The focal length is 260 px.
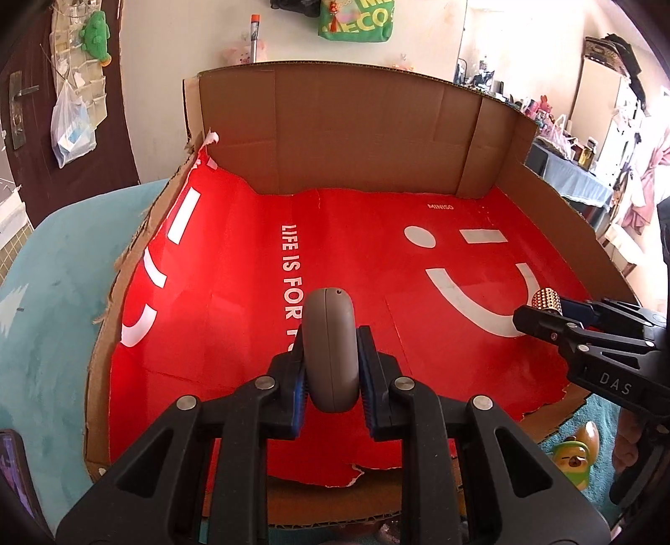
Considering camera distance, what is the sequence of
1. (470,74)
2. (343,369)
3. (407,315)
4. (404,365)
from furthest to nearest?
(470,74) → (407,315) → (404,365) → (343,369)

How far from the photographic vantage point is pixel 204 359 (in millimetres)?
119

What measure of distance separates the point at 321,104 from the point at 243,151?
0.083m

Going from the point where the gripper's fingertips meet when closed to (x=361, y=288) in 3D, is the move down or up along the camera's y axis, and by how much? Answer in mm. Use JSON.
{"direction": "up", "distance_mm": 21}

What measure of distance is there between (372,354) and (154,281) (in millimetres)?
117

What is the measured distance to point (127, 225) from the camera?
21.5 cm

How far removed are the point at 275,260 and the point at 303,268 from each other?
0.076 ft

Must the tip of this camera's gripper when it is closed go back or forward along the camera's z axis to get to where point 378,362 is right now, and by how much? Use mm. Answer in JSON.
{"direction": "back", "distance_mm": 42}

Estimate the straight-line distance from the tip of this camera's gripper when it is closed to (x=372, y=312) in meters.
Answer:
0.042

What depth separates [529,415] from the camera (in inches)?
4.43

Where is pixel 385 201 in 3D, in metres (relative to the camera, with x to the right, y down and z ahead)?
(0.055, -0.069, 0.259)

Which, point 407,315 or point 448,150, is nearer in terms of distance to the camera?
point 407,315

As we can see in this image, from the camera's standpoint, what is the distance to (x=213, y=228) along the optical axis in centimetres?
18.1

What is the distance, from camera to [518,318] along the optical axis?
0.146 m

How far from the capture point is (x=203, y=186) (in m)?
0.189

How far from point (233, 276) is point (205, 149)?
0.421ft

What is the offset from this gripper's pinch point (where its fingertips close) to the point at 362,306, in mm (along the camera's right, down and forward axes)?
(19, -10, 35)

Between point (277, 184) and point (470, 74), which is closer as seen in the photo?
point (277, 184)

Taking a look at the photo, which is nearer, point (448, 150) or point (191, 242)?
point (191, 242)

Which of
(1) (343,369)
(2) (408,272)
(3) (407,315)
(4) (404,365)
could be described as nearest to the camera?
(1) (343,369)

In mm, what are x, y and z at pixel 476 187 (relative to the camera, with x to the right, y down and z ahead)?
(182, -102, 279)

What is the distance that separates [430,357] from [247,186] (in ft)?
0.716

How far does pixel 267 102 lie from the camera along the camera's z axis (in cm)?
18.3

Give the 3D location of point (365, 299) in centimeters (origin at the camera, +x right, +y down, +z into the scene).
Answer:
(2.2, 2.1, 17.0)

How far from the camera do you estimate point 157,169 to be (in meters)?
1.132

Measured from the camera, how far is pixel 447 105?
0.198 meters

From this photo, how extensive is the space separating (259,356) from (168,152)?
1431 mm
